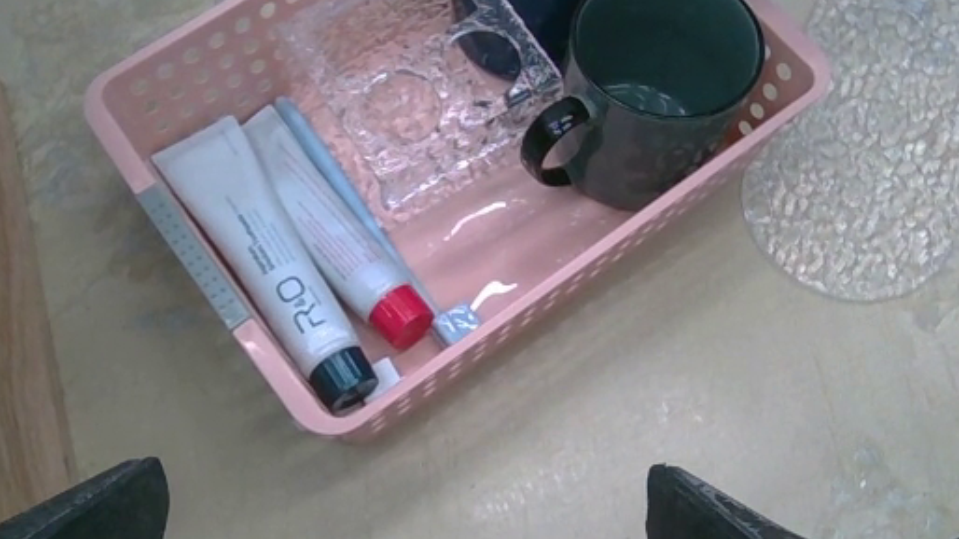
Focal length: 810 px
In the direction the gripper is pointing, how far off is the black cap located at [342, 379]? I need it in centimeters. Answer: 15.5
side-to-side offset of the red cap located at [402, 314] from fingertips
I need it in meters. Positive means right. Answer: -0.013
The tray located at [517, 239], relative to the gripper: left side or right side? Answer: right
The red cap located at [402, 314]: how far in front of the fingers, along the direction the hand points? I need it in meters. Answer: 0.193
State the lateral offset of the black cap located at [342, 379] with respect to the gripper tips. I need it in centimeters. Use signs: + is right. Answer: -3.9
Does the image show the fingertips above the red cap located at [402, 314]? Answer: no
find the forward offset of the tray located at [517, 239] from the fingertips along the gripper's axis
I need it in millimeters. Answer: 255
